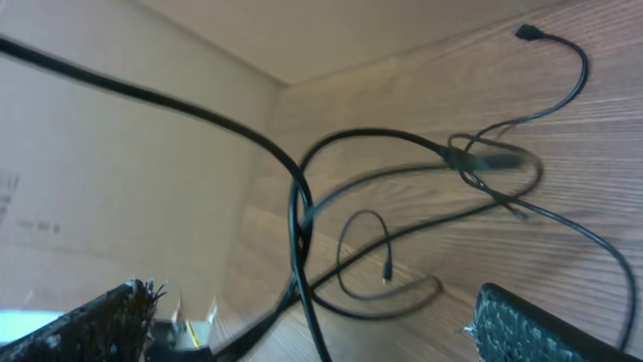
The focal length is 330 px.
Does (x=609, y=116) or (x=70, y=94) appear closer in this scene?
(x=609, y=116)

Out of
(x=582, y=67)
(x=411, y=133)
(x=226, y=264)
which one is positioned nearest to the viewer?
(x=582, y=67)

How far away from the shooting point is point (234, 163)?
3.250 ft

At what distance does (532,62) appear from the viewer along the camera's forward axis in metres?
0.41

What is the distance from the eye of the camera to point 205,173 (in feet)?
3.09

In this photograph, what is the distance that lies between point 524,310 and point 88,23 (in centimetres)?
99.6

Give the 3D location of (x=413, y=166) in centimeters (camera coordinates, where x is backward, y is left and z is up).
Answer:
(-52.1, -15.2, 2.1)

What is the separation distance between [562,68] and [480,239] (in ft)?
0.73

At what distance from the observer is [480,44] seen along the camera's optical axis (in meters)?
0.48

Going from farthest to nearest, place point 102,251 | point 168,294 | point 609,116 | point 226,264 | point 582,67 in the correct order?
point 226,264 → point 168,294 → point 102,251 → point 582,67 → point 609,116

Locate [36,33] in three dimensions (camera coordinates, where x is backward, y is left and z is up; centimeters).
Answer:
(-71.9, 62.7, 32.4)

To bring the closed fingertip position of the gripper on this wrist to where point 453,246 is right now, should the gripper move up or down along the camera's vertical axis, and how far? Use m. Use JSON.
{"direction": "down", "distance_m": 0.054}

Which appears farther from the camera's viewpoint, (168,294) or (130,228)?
(168,294)

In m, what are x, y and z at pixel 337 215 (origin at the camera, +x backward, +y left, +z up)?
(-0.640, -0.036, -0.071)

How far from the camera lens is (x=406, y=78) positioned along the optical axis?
0.59m

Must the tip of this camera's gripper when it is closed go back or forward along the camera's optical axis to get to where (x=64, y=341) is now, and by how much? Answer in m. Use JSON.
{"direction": "back", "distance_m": 0.033}

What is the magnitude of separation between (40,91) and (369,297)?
0.82 meters

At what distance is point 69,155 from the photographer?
75.5 centimetres

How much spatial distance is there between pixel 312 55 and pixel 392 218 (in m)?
0.43

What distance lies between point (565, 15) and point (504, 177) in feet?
0.69

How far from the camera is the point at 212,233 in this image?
0.96 metres

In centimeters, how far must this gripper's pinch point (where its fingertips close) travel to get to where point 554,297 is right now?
34.3

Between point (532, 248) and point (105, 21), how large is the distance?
98.1 centimetres

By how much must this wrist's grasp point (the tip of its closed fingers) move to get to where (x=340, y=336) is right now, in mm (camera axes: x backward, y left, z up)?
(-448, -36, -228)

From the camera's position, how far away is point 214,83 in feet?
3.09

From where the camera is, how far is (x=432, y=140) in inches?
19.91

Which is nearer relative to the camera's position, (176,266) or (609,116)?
(609,116)
